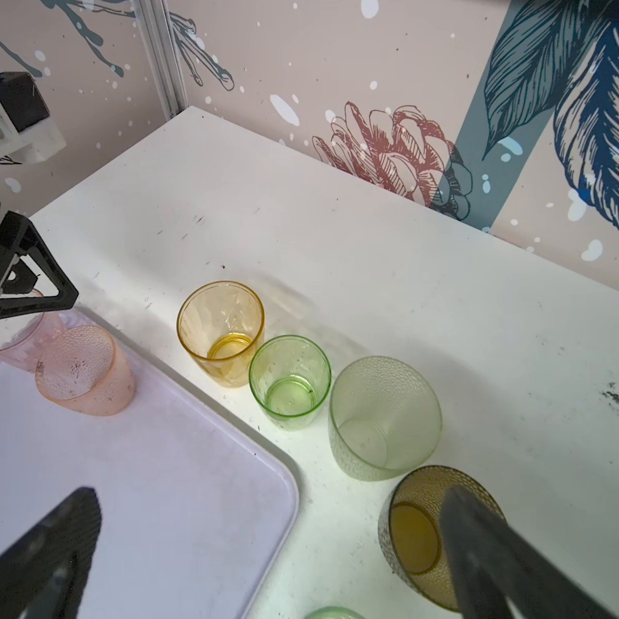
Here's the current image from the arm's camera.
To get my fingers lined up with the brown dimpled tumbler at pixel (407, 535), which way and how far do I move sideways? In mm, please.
120 mm to the right
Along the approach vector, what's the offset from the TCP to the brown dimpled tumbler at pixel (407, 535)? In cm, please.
12.2 cm
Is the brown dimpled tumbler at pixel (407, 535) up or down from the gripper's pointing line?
down
